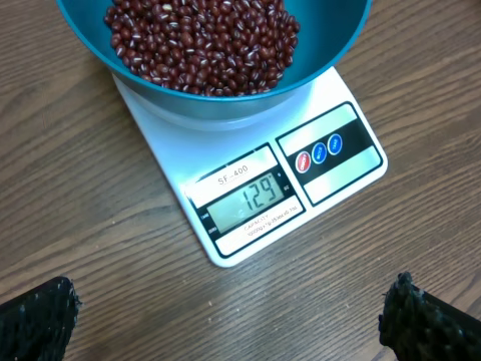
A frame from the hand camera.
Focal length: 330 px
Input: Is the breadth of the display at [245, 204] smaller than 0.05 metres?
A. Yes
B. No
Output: A.
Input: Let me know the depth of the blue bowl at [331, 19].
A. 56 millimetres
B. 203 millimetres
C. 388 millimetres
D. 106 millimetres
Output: B.
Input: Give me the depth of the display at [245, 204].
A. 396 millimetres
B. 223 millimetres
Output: B.
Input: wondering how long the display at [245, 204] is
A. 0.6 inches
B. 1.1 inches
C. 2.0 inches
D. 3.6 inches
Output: C.
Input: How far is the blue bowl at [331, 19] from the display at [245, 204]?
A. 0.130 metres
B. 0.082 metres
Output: A.
